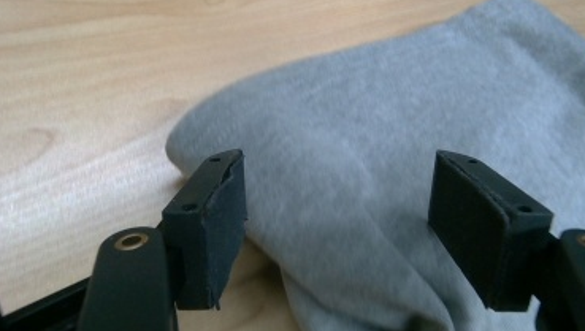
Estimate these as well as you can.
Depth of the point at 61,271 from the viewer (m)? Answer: ~0.121 meters
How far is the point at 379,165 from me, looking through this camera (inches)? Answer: ~4.4 inches
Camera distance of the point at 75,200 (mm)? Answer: ~130 millimeters
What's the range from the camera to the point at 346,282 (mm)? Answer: ~92 millimeters
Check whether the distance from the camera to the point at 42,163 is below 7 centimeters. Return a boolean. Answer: false
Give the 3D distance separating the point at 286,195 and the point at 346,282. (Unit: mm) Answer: ~29 millimeters
